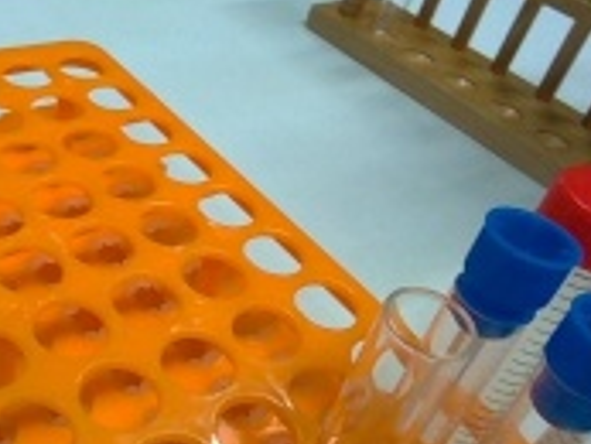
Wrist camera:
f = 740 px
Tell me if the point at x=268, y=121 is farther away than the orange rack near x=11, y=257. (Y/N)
Y.
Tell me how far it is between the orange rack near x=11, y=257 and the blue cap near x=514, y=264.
12.4 centimetres.
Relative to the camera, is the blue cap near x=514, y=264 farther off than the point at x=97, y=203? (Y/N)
N.
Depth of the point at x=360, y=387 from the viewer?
13.5 centimetres.
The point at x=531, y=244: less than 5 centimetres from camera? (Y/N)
N.
